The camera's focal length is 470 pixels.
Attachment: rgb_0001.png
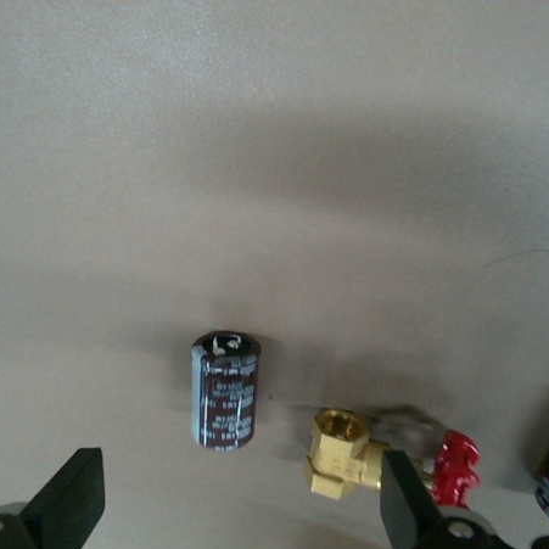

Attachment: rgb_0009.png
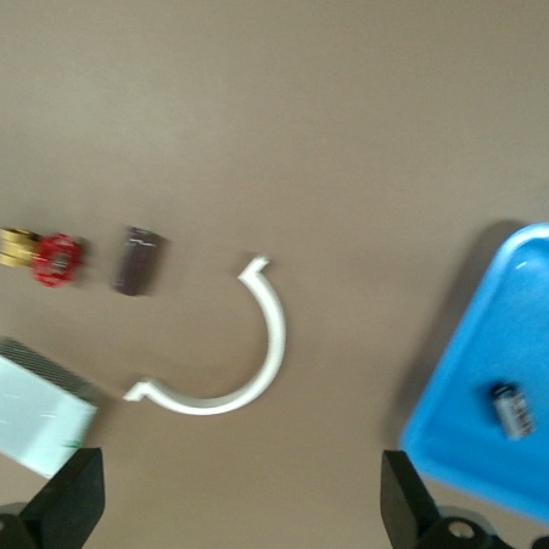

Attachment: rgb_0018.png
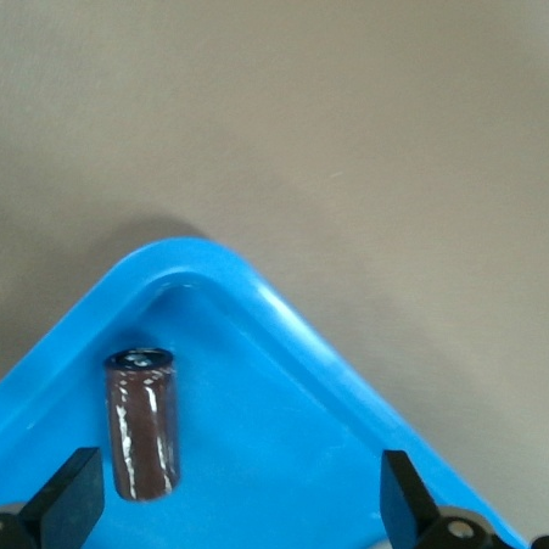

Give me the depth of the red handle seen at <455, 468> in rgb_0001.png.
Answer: 7.8 inches
